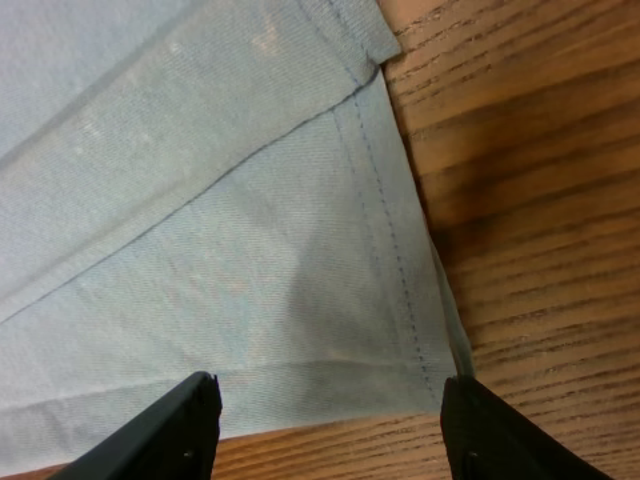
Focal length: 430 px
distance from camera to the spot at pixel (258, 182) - 13.2 cm
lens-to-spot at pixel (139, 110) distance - 13.4 cm
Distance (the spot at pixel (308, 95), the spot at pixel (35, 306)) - 13.8 cm
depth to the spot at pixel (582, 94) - 10.3 cm
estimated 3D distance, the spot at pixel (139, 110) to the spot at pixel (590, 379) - 15.8 cm
